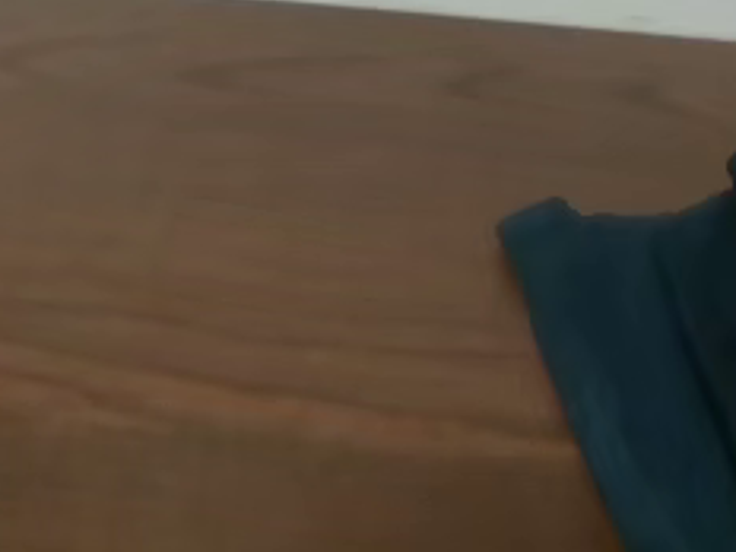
Looking at this photo, would you say point 290,296 is nearer to the camera than point 712,480? Write 1 for yes and 0 for no. 0
How far apart, point to point, are point 138,331 and point 375,550? 12 centimeters
From the viewpoint of this shot, is point 61,461 under 20 centimeters away? Write 1 for yes and 0 for no. 0
quick check: point 331,452 or point 239,80 closer to cam? Point 331,452 is the nearer one.
